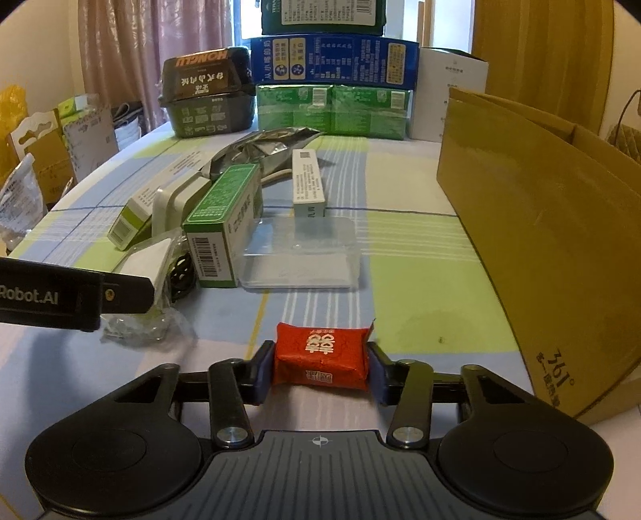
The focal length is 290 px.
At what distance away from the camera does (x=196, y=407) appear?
134 millimetres

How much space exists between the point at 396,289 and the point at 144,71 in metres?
1.74

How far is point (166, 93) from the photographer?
1.437 ft

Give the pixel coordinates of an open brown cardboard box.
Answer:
[541, 240]

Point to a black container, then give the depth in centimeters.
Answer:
(208, 96), 44.7 centimeters

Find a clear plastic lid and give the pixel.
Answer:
(301, 256)

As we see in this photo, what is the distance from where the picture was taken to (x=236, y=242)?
0.21 metres

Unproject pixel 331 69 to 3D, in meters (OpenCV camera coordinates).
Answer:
(0.020, -0.345, 0.413)

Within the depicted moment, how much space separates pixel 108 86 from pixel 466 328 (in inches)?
82.64

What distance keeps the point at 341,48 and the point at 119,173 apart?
0.43 m

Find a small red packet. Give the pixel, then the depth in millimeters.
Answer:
(321, 356), 129 millimeters

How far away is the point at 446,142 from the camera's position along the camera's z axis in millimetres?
313

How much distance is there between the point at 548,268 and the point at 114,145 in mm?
1589

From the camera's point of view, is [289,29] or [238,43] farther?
[238,43]

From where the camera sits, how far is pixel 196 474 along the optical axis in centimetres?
4.4

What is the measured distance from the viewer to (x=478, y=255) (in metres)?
0.25

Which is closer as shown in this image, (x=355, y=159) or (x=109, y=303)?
(x=109, y=303)

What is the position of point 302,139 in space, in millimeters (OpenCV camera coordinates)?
(-20, -171, 345)

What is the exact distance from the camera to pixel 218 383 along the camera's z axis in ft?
0.27

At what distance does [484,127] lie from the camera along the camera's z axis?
0.688 ft

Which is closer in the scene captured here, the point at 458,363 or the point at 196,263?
the point at 458,363
